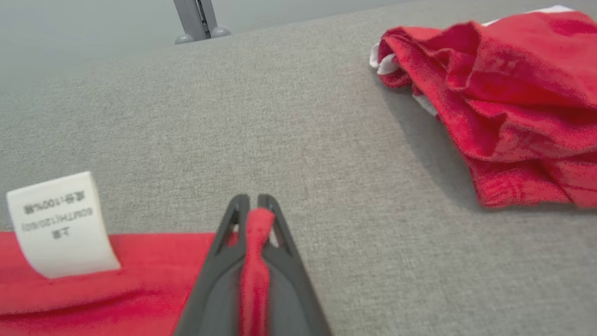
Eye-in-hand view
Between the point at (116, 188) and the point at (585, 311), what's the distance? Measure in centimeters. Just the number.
23.7

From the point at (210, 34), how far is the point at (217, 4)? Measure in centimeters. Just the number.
6.1

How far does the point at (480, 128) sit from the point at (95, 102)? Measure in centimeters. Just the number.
27.7

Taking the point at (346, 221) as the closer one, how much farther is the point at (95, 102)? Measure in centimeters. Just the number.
9.7

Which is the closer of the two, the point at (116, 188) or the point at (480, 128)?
point at (480, 128)

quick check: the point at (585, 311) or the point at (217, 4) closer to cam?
point at (585, 311)

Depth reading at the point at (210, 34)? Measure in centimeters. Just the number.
62.1

